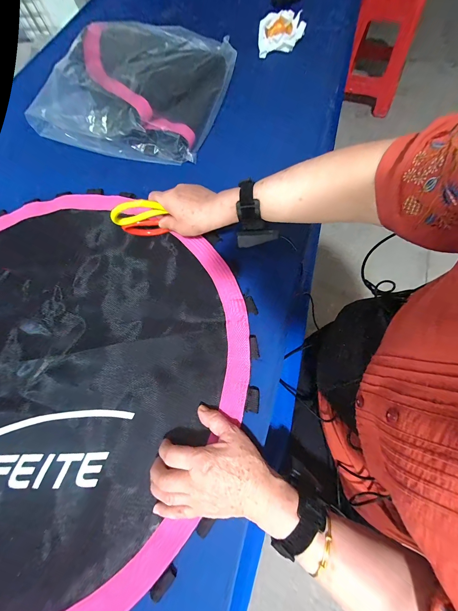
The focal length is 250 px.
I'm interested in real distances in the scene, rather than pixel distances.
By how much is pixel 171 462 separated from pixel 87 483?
0.468ft

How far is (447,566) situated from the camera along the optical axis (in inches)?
6.57

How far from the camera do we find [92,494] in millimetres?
353

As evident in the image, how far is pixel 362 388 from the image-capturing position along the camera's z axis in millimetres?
280

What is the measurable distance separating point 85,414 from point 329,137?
0.999 meters

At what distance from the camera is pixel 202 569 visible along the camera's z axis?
1.628 ft

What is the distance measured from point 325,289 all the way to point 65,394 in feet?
3.571

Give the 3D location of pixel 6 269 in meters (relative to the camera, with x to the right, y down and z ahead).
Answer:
(-0.456, -0.074, 0.512)

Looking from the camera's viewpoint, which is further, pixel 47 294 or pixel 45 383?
pixel 47 294

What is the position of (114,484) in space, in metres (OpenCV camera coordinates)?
(-0.163, 0.256, 0.357)

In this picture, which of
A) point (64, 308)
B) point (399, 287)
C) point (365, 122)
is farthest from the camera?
point (365, 122)

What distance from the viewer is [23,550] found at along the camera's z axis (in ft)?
1.080

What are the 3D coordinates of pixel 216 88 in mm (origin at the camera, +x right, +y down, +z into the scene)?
(-32, -561, 645)

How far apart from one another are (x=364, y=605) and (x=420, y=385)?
0.244 m

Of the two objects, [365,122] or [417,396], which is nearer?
[417,396]

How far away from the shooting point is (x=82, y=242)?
516 mm

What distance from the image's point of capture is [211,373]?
40.9 centimetres

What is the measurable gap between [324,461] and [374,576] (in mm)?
162

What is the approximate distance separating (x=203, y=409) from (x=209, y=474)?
81 mm

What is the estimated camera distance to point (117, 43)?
60.2 cm

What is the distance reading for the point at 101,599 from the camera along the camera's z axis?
0.300 metres

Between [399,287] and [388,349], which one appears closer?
[388,349]

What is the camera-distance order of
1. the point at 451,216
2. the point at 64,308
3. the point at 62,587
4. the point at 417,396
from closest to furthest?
the point at 417,396, the point at 451,216, the point at 62,587, the point at 64,308
